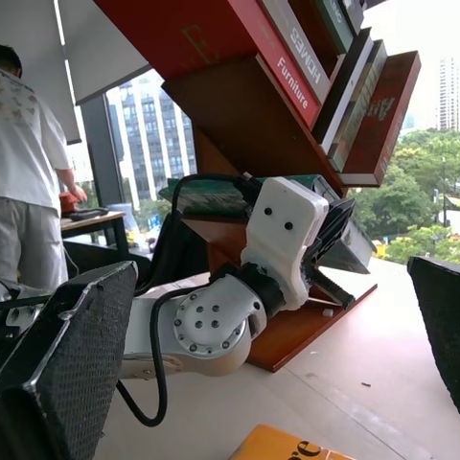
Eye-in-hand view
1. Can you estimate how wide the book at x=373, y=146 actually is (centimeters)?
About 4.0 centimeters across.
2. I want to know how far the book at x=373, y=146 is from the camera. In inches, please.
15.8 inches.
